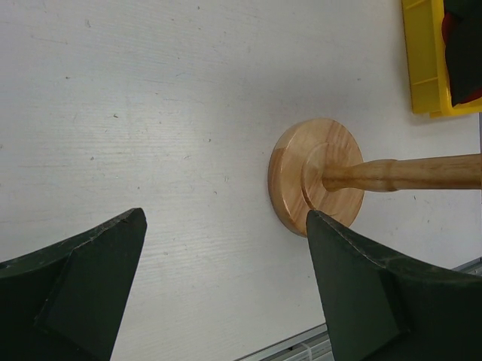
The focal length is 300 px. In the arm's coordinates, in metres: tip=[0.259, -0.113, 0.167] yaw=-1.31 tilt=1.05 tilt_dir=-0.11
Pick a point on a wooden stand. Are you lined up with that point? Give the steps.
Wooden stand: at (318, 171)
Spot straight below the gripper: (144, 209)
Gap right in the picture ≈ 0.195 m
Gap up in the picture ≈ 0.043 m
Picture right, in the arm's axes = (cos(yaw), sin(yaw)) = (cos(-1.31), sin(-1.31)) = (0.258, -0.966)
Picture up, in the arm's axes = (-sin(yaw), cos(yaw)) = (0.966, 0.258)
Move = gap right × picture right + gap up × picture up = 0.195 × (0.258, -0.966) + 0.043 × (0.966, 0.258) = (0.092, -0.177) m
New position = tip + move = (0.259, -0.113) + (0.092, -0.177) = (0.351, -0.290) m
Distance to move = √(0.092² + (-0.177)²) = 0.199 m
Lined up (within 0.02 m)? 0.199 ≥ 0.02, so no
